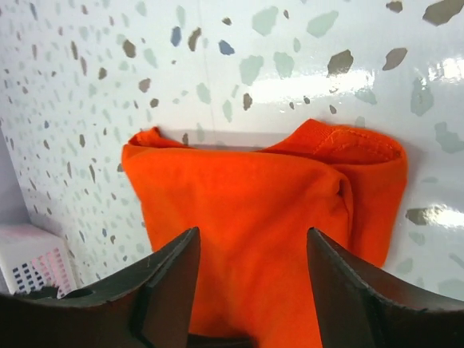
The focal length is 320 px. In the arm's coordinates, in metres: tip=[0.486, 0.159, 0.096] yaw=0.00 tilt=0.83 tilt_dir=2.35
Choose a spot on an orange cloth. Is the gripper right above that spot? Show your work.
Orange cloth: at (335, 179)
Spot straight below the gripper: (316, 199)
Error right in the image: about 0.014 m
Error up in the image: about 0.015 m
Image right, in the arm's axes = (cos(yaw), sin(yaw)) = (cos(0.00), sin(0.00)) = (1.000, 0.000)
Image up, in the arm's axes = (-sin(yaw), cos(yaw)) = (0.000, 1.000)
Move = error right * image right + error up * image up = 0.014 * (1.000, 0.000) + 0.015 * (0.000, 1.000) = (0.014, 0.015) m
Goal = tip + move = (0.486, 0.159) + (0.014, 0.015) = (0.500, 0.174) m
Length of the move = sqrt(0.014^2 + 0.015^2) = 0.021 m
Lined up (within 0.02 m)? 0.021 >= 0.02, so no
